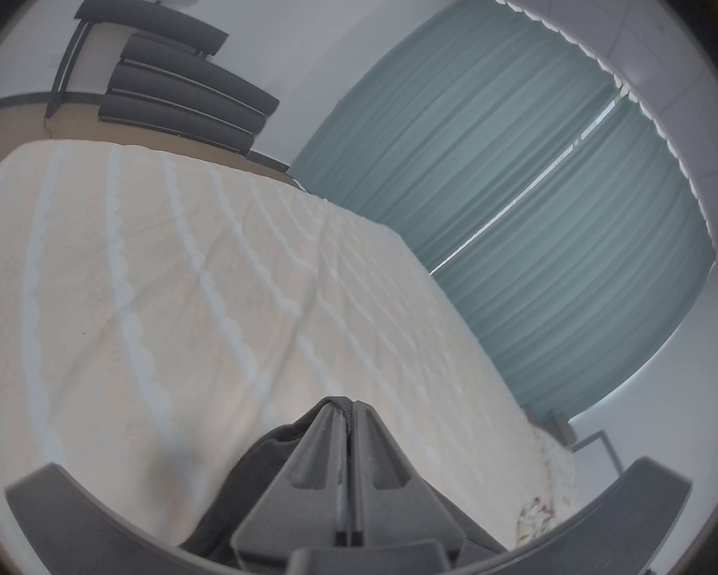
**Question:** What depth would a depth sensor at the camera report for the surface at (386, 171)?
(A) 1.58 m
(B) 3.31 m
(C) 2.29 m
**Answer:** (A) 1.58 m

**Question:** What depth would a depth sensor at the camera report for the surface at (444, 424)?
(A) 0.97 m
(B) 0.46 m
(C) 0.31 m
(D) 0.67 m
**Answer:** (C) 0.31 m

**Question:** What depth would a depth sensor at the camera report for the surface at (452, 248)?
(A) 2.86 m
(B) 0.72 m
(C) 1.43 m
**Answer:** (C) 1.43 m

